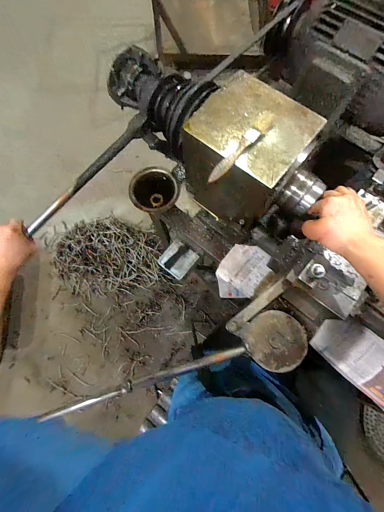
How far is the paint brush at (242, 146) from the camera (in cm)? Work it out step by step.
Edge pixels: (273, 115), (207, 181)
Physical size across the line of sight ≈ 14.2 cm
Size in the image = √((273 - 207)² + (181 - 115)²) = 93 px
Focal length ≈ 230 px
Depth = focal length × physical size / size in the image = 230 × 14.2 / 93 = 35.1 cm
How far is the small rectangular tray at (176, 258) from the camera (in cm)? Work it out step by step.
Edge pixels: (188, 246), (167, 272)
Physical size across the line of sight ≈ 9.8 cm
Size in the image = √((188 - 167)² + (272 - 246)²) = 33 px
Depth = focal length × physical size / size in the image = 230 × 9.8 / 33 = 68.3 cm
